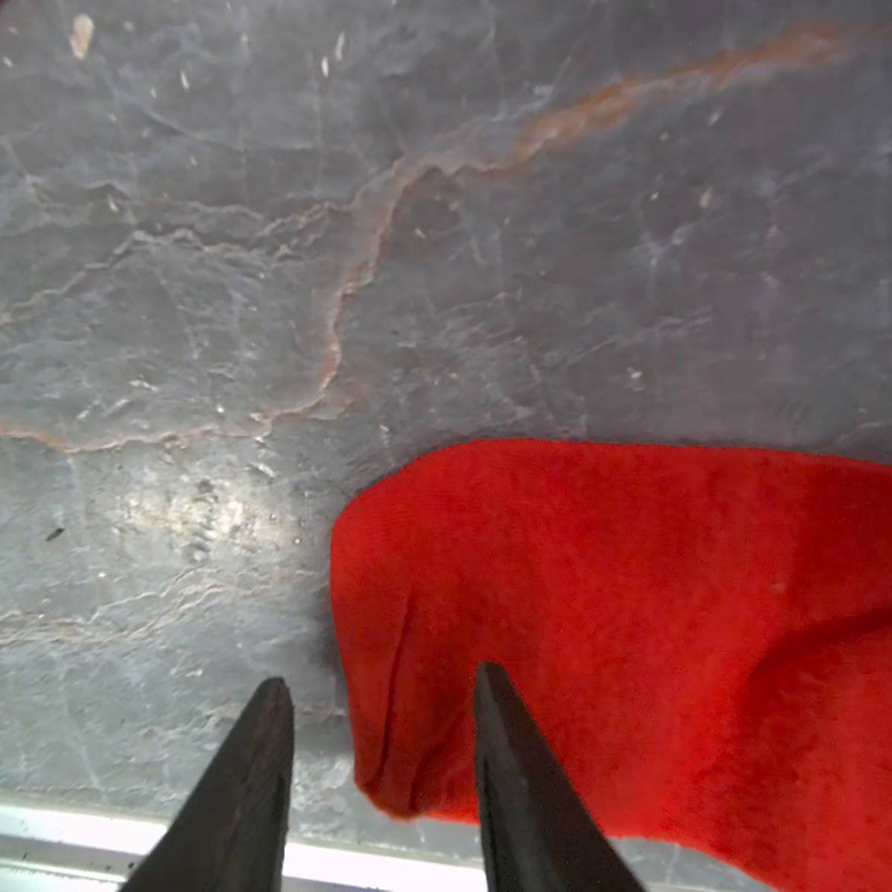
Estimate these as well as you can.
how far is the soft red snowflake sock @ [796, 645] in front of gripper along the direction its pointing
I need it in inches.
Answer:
0.3 in forward.
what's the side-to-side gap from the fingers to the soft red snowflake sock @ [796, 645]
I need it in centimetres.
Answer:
Looks like 8.3 cm right.
